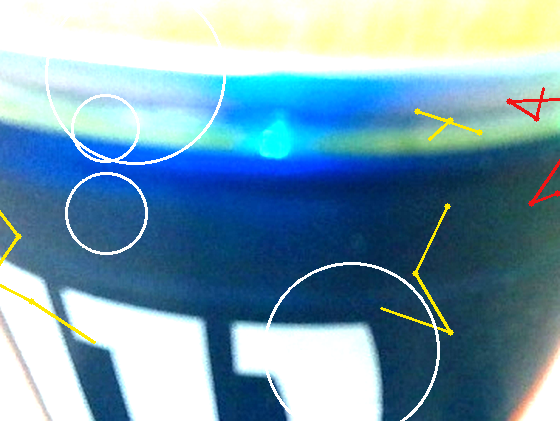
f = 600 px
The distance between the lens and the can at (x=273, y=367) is 0.066 meters.
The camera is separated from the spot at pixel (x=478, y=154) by 0.061 meters.
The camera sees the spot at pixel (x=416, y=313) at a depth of 0.065 meters.
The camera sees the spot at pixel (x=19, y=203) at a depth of 0.065 meters.
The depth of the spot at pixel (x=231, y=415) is 0.070 meters.
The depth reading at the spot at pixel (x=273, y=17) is 0.059 meters.
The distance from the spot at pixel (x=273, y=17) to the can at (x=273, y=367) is 0.036 meters.
